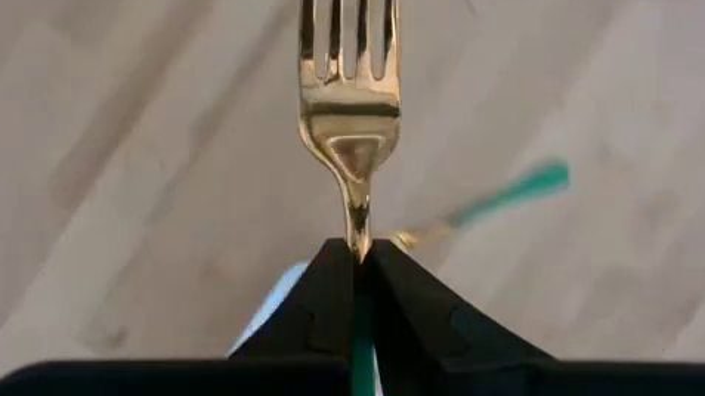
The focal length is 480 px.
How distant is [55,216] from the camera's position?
0.310 metres

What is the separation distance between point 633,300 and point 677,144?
0.121m

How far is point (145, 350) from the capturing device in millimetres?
332

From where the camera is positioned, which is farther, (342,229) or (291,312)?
(342,229)

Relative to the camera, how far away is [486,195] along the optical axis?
35.3 cm

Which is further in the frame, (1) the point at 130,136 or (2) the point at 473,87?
(2) the point at 473,87

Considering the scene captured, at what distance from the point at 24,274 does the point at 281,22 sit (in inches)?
9.75

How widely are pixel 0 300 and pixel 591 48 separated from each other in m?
0.451

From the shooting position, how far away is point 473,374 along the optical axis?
52 millimetres

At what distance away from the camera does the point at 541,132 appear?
0.353 meters

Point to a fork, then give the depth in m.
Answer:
[351, 96], 0.109 m

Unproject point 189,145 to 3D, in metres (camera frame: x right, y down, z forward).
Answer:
(-0.111, -0.036, 0.317)

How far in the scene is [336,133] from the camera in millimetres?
108

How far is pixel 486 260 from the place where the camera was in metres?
0.360

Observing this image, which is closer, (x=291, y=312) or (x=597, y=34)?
(x=291, y=312)

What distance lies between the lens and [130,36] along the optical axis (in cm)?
30.1

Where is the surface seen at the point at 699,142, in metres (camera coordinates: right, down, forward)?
(0.253, -0.041, 0.371)

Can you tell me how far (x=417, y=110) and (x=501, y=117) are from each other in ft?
0.200
